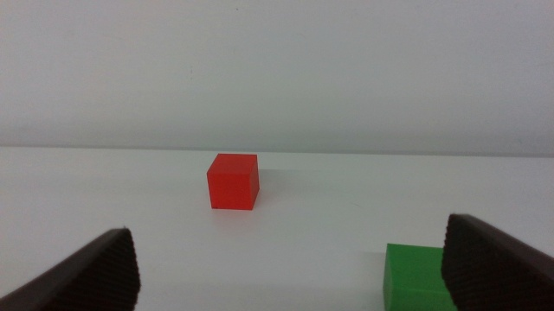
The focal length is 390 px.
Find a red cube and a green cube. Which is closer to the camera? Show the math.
Red cube: at (232, 181), depth ≈ 44.1 cm
Green cube: at (416, 276), depth ≈ 28.2 cm
Compare the depths: 28.2 < 44.1
Closer to the camera: green cube
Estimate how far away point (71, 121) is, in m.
0.689
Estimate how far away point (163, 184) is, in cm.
52.1
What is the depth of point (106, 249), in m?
0.099
